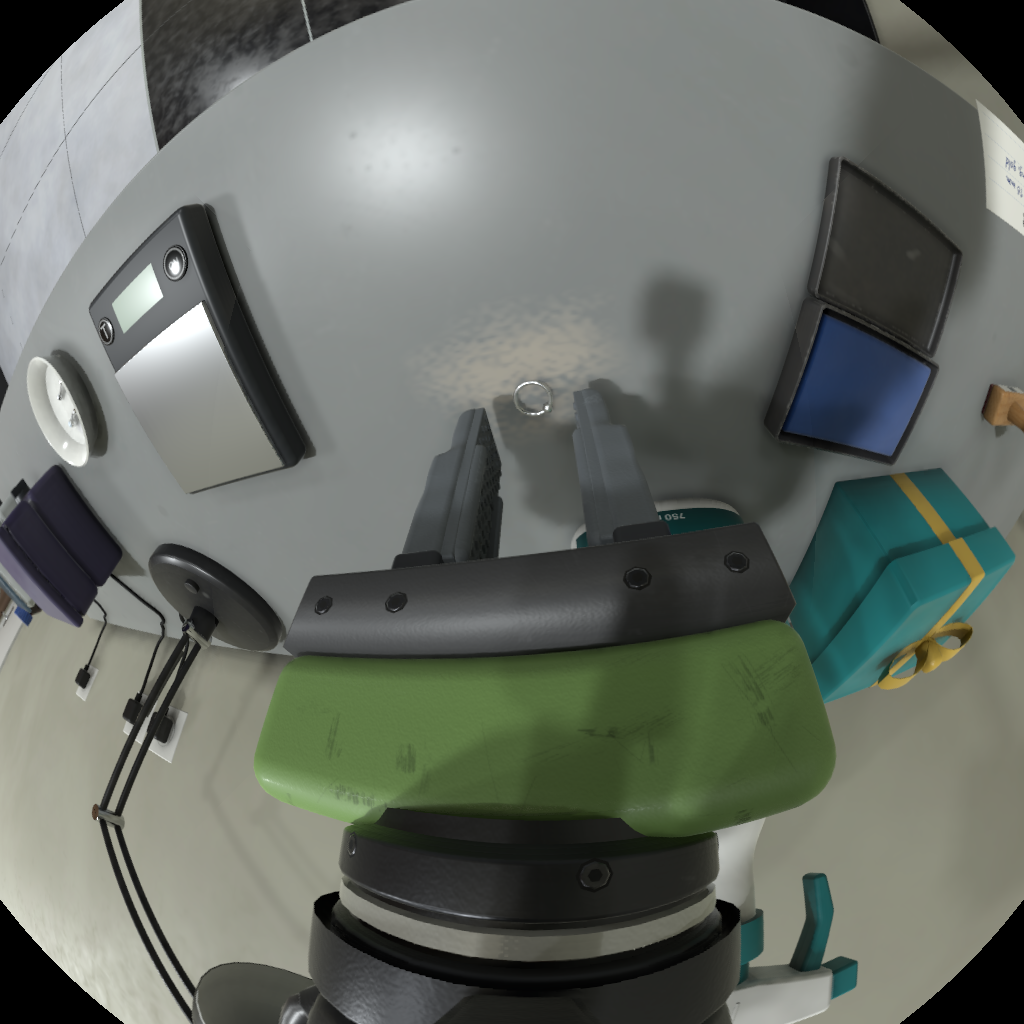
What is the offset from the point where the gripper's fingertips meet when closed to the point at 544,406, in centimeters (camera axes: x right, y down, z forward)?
(0.5, -1.5, 1.8)

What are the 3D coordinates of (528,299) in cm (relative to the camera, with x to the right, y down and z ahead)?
(0.7, -8.5, 13.9)

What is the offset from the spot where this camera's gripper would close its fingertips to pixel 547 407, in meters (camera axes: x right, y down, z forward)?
(0.007, -0.014, 0.018)

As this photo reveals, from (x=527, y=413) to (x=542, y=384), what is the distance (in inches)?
0.64

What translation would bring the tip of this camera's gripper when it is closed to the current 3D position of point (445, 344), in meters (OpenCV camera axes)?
(-0.038, -0.039, 0.004)

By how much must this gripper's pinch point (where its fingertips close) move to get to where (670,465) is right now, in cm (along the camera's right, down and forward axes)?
(7.4, 0.8, 4.0)

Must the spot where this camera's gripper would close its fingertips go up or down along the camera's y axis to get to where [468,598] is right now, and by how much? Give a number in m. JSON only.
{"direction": "down", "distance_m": 0.048}

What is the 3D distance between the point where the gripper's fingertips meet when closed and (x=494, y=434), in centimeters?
3.8

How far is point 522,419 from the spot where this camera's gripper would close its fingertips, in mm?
30

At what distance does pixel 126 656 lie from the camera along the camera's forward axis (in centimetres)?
44.1

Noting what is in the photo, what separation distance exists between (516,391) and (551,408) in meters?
0.02

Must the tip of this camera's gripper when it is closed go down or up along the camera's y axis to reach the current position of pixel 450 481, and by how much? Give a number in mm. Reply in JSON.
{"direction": "down", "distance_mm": 24}

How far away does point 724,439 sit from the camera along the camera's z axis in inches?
6.94

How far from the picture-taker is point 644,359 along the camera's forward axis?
0.502ft

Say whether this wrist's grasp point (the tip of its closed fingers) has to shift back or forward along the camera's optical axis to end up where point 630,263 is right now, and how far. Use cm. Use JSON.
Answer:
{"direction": "back", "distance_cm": 2.4}

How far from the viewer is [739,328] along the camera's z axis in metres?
0.14

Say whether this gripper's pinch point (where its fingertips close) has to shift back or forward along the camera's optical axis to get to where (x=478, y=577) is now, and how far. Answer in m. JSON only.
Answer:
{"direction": "back", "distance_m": 0.081}

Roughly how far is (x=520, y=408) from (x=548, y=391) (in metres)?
0.02

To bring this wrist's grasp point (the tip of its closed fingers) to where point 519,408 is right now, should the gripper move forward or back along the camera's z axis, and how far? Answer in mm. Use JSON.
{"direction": "forward", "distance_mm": 21}

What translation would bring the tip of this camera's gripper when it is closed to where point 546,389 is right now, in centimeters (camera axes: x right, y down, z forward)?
(0.6, -2.1, 1.3)
